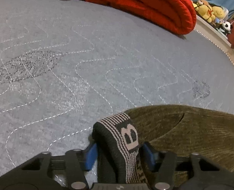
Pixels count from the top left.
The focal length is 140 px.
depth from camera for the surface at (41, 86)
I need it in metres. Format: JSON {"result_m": 0.211}
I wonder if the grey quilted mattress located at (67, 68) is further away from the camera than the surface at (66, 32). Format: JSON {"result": false}
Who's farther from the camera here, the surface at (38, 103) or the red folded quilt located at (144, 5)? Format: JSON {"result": "red folded quilt located at (144, 5)"}
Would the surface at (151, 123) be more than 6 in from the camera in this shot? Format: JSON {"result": true}
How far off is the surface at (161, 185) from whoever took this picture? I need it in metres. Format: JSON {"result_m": 0.057}
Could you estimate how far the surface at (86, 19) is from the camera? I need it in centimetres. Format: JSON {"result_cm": 43.1}
